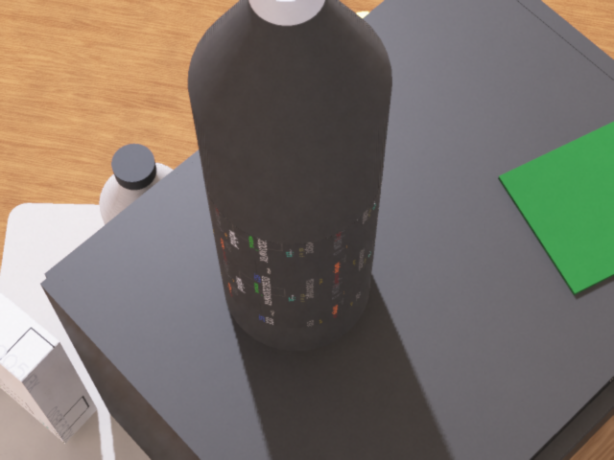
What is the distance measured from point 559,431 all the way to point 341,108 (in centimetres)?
30.3

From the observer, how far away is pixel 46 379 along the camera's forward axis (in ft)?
2.871

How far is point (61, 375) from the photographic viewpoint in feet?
2.934

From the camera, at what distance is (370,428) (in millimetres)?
710

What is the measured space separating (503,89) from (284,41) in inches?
13.71

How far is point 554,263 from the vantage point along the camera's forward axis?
74.9cm

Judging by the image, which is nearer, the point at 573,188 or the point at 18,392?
the point at 573,188

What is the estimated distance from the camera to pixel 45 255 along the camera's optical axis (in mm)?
1058

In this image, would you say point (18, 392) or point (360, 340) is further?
point (18, 392)

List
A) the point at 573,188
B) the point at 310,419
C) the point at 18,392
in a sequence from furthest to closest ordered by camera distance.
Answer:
the point at 18,392 → the point at 573,188 → the point at 310,419

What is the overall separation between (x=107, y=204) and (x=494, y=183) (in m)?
0.291

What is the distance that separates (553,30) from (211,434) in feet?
1.137

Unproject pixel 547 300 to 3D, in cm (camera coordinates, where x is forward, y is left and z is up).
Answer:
(74.1, -14.3, -4.2)

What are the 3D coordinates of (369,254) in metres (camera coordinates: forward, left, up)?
(0.663, -0.033, -0.013)

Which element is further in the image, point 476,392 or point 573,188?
point 573,188

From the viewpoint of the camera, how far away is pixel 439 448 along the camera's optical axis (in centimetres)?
70.5

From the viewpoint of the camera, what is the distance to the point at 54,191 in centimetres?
199.7

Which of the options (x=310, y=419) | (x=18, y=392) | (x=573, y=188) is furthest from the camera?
(x=18, y=392)

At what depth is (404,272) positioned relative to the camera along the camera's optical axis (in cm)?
74.9

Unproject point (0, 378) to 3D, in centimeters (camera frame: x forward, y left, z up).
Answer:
(93.6, 23.0, -11.1)

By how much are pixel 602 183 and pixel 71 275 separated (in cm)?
32.9

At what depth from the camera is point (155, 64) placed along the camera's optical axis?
6.869 feet

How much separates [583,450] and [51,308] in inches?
17.59
